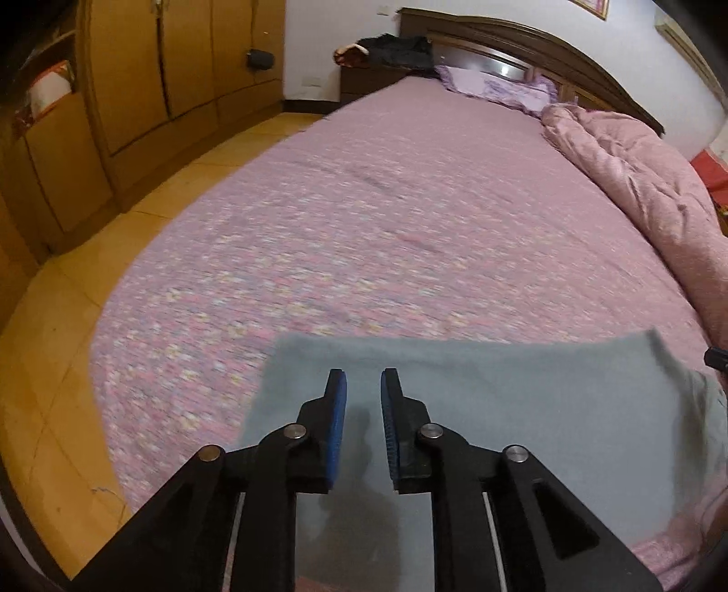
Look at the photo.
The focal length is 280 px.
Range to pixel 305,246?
21.8 cm.
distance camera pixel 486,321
18.5 cm.
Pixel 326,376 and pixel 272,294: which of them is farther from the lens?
Pixel 272,294.
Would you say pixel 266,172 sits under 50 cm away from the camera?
Yes.
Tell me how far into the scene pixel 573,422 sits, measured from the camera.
13.7 cm.
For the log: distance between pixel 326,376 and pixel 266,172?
28.3 cm.
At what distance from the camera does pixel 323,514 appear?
10.8 cm.
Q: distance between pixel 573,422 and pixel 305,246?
24.0 cm.
